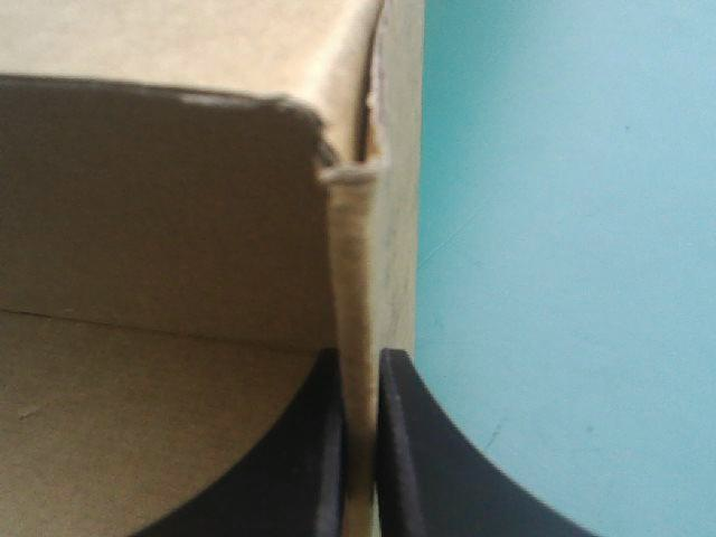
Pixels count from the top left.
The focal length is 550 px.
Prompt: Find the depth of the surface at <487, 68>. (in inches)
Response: 13.9 inches

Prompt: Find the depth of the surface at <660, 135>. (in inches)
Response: 12.0 inches

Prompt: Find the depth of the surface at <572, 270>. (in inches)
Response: 10.6 inches

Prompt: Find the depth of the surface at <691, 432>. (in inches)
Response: 8.8 inches

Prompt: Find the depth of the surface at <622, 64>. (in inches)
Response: 13.3 inches

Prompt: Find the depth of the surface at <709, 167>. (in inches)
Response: 11.4 inches

